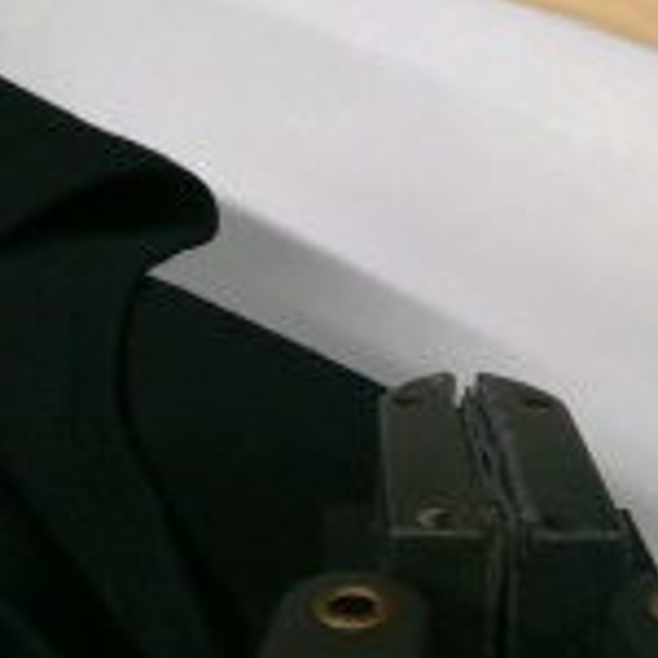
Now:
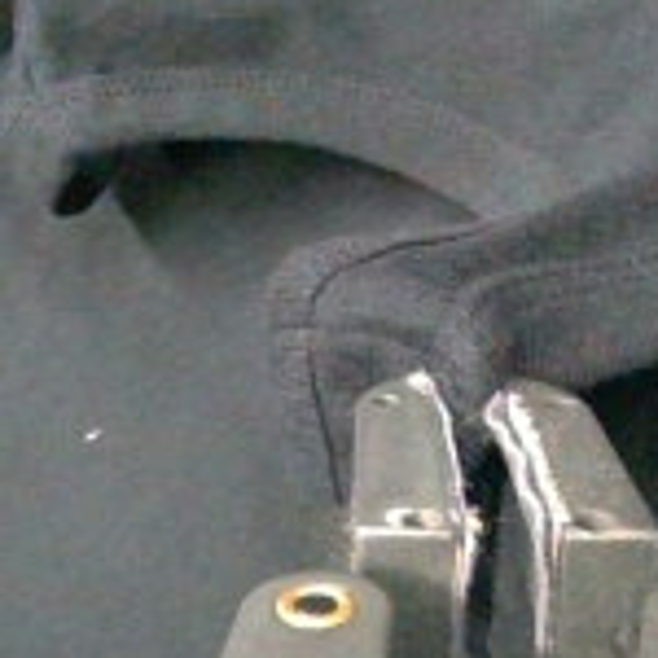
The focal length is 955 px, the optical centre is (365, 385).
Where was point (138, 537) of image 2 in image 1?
out of view
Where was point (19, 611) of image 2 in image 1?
out of view
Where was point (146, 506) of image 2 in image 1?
out of view
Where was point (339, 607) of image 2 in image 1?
on the gripper
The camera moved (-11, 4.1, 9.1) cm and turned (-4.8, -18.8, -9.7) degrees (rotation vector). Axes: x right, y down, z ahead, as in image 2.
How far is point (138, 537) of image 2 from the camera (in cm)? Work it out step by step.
Match in image 1: out of view, so can't triangulate
Estimated depth ≈ 18.4 cm
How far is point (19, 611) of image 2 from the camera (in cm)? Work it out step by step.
Match in image 1: out of view, so can't triangulate
Estimated depth ≈ 18.6 cm
